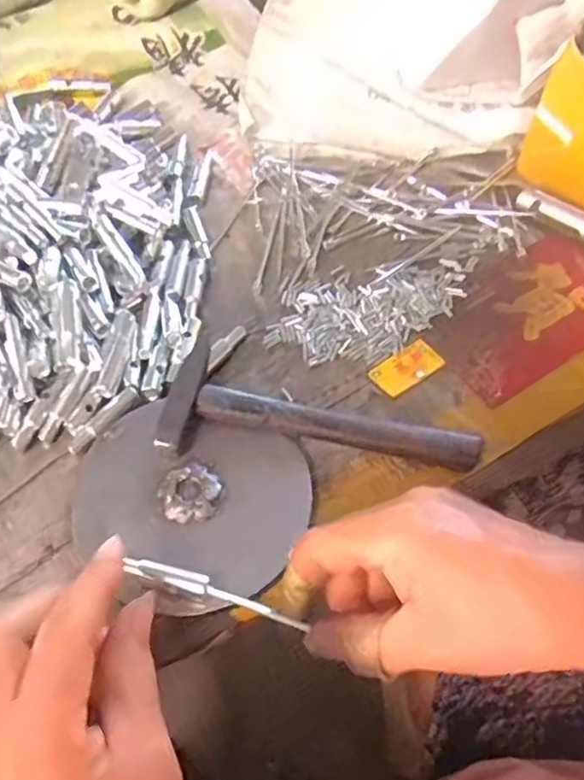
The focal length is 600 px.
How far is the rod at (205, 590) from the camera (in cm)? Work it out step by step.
Edges: (123, 563), (310, 626)
Physical size across the view ~ 9.5 cm
Apparent size = sqrt((310 - 123)**2 + (626 - 563)**2) = 197 px
Depth = focal length * physical size / apparent size = 600 * 9.5 / 197 = 28.9 cm
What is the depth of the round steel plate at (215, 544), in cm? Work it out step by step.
Edges: (78, 469), (309, 523)
Physical size across the view ~ 12.8 cm
Apparent size = sqrt((309 - 78)**2 + (523 - 469)**2) = 237 px
Depth = focal length * physical size / apparent size = 600 * 12.8 / 237 = 32.4 cm
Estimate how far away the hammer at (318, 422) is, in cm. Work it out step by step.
Edges: (179, 367), (470, 470)
Physical size across the view ~ 17.6 cm
Apparent size = sqrt((470 - 179)**2 + (470 - 367)**2) = 309 px
Depth = focal length * physical size / apparent size = 600 * 17.6 / 309 = 34.2 cm
